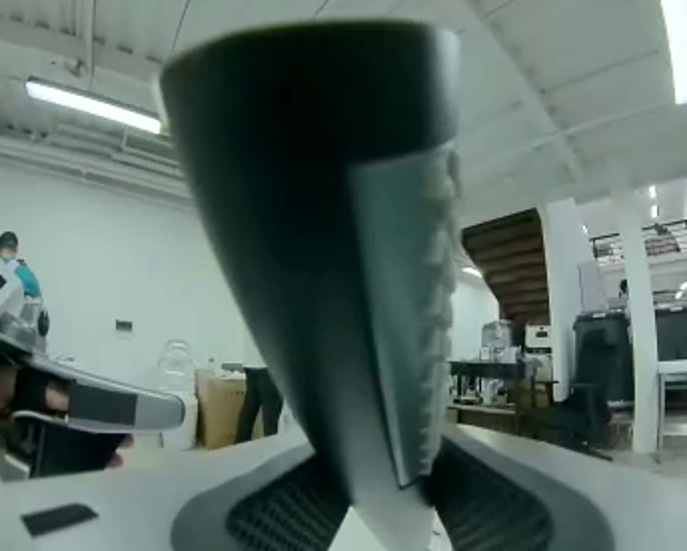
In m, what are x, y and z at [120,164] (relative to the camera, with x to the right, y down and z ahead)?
(-2.333, -1.126, 2.766)

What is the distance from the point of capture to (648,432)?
5.360 ft

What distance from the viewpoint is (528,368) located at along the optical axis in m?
2.751

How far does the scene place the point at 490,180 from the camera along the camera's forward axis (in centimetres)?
322.4

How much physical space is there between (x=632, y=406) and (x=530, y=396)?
1063mm

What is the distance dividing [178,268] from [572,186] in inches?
178.62

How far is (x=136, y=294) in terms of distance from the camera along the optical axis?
3.115 metres

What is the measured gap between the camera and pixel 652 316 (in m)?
1.815

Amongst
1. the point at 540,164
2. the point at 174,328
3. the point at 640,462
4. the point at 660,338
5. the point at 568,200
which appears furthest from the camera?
the point at 568,200

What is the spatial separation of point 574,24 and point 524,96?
602 millimetres

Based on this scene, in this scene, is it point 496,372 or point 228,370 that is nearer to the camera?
point 496,372

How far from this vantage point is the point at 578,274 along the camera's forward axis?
11.963 ft

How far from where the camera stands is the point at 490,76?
6.027 feet

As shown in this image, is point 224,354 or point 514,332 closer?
point 224,354

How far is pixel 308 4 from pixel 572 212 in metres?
4.727

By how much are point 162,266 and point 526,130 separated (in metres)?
4.077

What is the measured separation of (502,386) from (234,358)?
325.9 centimetres

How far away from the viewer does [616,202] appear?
2.223 metres

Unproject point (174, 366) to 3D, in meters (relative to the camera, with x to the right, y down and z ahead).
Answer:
(-1.768, 0.923, 2.948)

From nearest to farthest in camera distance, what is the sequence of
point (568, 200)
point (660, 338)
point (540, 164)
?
point (660, 338) < point (540, 164) < point (568, 200)

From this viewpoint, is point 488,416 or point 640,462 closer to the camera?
point 640,462

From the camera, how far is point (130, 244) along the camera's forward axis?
315.2cm

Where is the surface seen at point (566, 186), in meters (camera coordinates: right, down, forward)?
(2.387, -0.995, 2.670)
